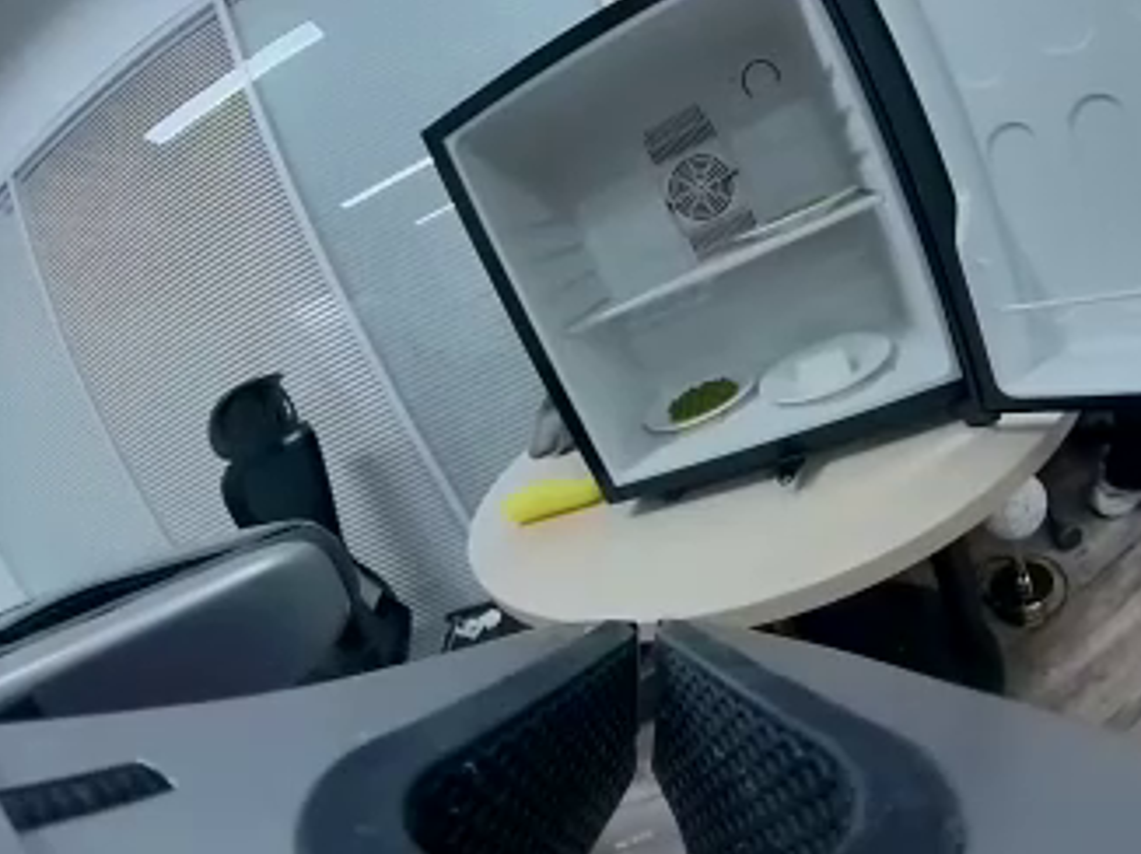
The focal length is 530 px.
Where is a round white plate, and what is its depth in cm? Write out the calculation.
Location: (824, 372)
Edge pixels: (764, 394), (891, 343)
Size in the image = sqrt((891 - 764)**2 + (394 - 343)**2) = 137 px
Physical size ~ 14.8 cm
Depth = focal length * physical size / size in the image = 530 * 14.8 / 137 = 57.3 cm
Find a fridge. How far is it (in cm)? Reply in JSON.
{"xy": [1104, 78], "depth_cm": 23.8}
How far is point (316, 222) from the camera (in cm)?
141.9
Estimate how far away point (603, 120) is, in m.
0.63
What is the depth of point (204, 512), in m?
1.52
